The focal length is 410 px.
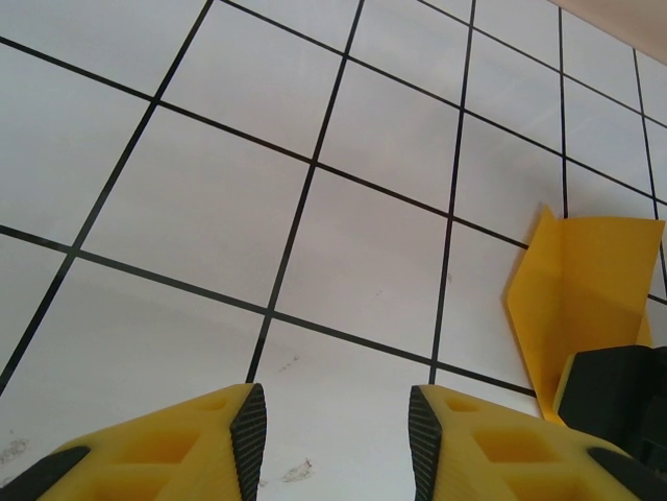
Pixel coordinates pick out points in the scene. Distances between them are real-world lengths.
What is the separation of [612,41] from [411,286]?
15.59 inches

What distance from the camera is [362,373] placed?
22.2cm

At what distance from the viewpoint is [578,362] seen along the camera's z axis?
8.86 inches

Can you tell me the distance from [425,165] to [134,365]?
0.218 m

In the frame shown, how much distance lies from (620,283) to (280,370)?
22.4 centimetres

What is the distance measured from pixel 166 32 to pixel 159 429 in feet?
0.865

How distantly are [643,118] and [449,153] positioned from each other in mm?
251

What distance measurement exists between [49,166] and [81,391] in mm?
114

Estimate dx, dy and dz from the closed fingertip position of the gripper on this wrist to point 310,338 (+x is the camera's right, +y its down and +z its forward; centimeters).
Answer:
(-1.3, 1.1, 12.6)

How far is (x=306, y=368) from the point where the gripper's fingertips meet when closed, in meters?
0.124

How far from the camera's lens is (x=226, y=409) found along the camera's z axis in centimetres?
7.7

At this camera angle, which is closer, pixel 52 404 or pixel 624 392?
pixel 52 404

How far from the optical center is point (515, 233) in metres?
0.294

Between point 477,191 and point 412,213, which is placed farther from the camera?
point 477,191

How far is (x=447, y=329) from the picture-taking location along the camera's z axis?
0.816 feet

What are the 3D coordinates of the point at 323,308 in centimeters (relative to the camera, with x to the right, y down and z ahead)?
(-0.4, 3.1, 22.8)

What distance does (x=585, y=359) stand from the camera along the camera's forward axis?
8.75 inches

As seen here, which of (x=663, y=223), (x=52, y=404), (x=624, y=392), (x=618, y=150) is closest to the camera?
(x=52, y=404)

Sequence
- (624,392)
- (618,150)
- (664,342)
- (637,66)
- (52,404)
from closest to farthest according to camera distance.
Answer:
1. (52,404)
2. (624,392)
3. (664,342)
4. (618,150)
5. (637,66)

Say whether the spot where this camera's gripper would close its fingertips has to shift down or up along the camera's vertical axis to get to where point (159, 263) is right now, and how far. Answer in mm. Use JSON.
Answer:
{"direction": "up", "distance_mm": 29}

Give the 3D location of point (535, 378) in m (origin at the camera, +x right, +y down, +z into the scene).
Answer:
(0.127, 0.078, 0.256)

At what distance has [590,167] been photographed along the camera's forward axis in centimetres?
34.9

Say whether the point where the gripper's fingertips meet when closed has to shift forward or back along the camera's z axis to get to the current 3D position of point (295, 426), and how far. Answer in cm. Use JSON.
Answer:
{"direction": "forward", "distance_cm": 10.9}

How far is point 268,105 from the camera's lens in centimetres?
26.4

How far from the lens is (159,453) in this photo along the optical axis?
7.2 cm

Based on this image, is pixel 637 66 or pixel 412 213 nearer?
pixel 412 213

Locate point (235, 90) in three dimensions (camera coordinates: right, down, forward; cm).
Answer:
(-6.1, -10.3, 26.0)
